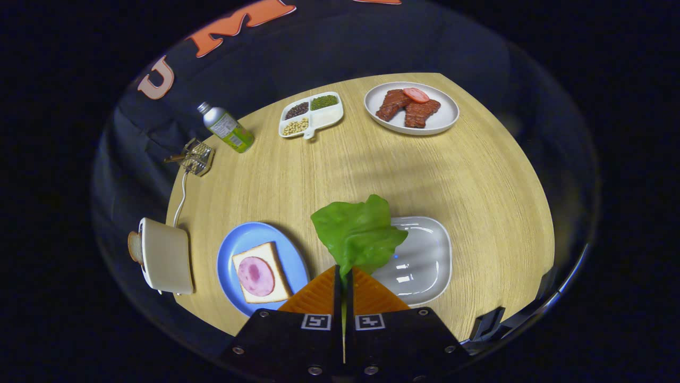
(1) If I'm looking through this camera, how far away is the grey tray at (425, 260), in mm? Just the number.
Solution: 195
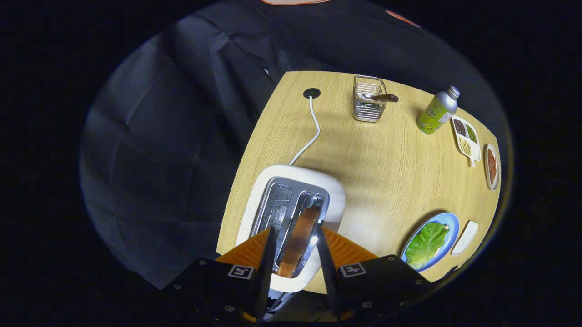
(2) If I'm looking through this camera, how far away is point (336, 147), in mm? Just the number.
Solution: 364
